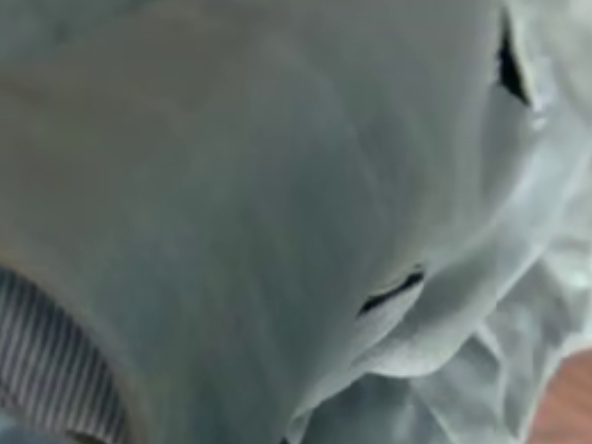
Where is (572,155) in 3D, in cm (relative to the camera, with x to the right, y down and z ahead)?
(10.5, -2.6, 29.8)

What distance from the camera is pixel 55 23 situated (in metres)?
0.189

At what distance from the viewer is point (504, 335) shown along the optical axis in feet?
1.040

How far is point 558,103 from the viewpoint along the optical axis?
0.285 metres

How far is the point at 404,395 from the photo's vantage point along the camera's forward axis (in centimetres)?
30.1

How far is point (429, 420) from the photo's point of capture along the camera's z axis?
306 mm

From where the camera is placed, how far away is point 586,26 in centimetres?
27.4

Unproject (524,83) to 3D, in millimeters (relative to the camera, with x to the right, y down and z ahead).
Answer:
(78, -48, 266)

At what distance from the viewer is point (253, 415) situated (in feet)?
0.291

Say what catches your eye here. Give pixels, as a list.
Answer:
- fabric (228,176)

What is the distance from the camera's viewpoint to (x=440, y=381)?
0.307m
